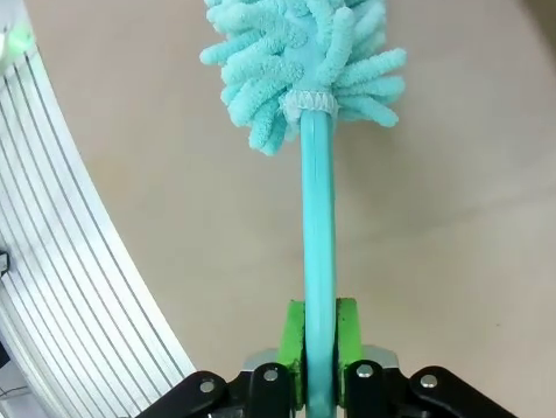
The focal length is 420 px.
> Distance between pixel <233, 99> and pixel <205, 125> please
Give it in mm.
222 millimeters
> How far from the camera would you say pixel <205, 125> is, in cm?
34.6 centimeters
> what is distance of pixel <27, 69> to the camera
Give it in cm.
53.7 centimeters
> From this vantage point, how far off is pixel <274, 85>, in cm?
12.5 centimeters
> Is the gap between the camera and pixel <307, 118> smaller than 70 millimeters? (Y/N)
N
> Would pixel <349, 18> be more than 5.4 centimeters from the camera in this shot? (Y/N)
Y
